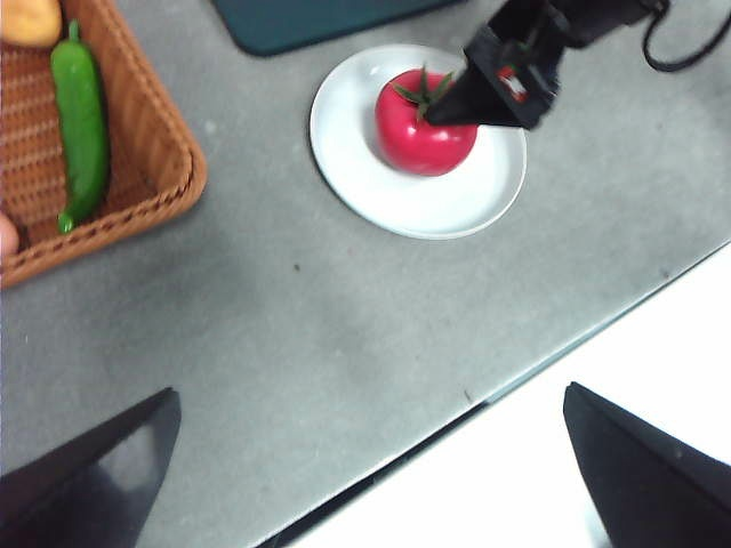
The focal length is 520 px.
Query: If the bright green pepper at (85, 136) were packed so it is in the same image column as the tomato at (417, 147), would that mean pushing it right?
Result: yes
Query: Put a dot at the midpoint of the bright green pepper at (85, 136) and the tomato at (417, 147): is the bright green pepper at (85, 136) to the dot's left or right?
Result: left
